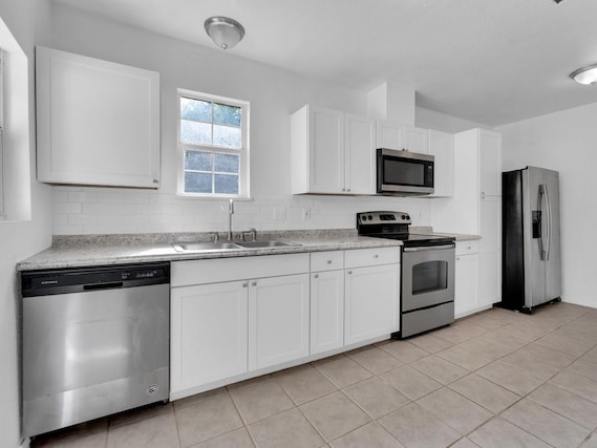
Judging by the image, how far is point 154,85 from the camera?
2.10 meters

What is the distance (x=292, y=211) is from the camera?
299 centimetres

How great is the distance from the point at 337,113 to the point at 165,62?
5.01 feet

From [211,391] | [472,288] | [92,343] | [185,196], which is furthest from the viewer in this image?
[472,288]

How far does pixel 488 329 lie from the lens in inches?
118

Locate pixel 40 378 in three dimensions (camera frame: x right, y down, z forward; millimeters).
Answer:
(-1313, 787, 1565)

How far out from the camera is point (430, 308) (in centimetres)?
291

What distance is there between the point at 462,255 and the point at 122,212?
11.0 feet

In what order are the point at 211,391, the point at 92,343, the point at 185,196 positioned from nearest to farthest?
the point at 92,343, the point at 211,391, the point at 185,196

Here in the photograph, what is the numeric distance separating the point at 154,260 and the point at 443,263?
267cm

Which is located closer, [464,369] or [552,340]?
[464,369]

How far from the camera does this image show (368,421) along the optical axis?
1706 millimetres

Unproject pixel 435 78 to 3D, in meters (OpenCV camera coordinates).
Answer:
(1.47, -1.55, 3.09)

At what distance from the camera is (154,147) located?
2.11 m

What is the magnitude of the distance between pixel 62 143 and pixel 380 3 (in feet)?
7.40

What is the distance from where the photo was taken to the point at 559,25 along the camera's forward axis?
2168 millimetres

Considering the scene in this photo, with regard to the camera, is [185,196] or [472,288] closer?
[185,196]

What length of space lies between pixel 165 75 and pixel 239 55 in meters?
0.69

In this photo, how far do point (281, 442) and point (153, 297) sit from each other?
107 centimetres

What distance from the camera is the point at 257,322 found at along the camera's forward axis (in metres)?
2.08

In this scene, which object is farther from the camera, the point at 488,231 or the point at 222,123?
the point at 488,231

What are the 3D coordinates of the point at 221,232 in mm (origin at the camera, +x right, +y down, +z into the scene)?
(-668, 74, 2636)

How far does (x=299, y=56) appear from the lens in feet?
8.89
